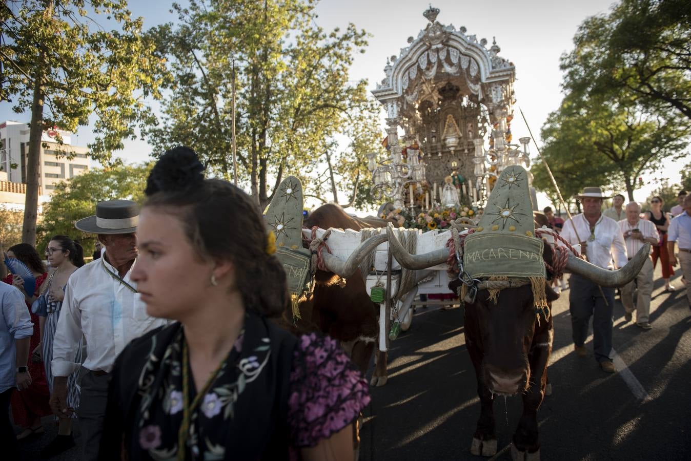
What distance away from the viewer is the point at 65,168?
233 feet

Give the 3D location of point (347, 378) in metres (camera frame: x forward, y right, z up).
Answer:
(1.31, 0.01, -0.44)

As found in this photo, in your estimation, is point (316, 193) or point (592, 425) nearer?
point (592, 425)

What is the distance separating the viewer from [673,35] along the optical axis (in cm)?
1541

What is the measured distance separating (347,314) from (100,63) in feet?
30.0

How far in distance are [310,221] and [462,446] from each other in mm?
2553

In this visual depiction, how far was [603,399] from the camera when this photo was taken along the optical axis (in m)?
4.66

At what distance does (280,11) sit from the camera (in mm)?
16016

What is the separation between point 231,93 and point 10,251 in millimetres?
11281

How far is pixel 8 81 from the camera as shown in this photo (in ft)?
29.9

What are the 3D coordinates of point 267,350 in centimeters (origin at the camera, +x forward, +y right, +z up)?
(131, -23, -35)

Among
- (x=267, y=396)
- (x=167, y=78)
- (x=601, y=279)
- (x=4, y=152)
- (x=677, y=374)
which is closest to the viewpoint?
(x=267, y=396)

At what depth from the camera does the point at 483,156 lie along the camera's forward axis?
27.3 feet

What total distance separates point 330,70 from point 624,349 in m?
14.3

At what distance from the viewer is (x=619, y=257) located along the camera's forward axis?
5801 millimetres

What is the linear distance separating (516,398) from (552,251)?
2124mm

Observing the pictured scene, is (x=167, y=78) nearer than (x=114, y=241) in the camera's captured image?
No

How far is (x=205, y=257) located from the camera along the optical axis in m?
1.32

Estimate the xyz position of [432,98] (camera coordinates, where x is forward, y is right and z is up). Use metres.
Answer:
(9.91, 1.94, 2.94)

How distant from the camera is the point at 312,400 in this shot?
1263 mm

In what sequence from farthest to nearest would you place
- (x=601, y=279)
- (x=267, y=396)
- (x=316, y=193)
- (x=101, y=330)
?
(x=316, y=193) > (x=601, y=279) > (x=101, y=330) > (x=267, y=396)

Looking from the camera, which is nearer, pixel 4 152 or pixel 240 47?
pixel 4 152

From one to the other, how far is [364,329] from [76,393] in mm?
2456
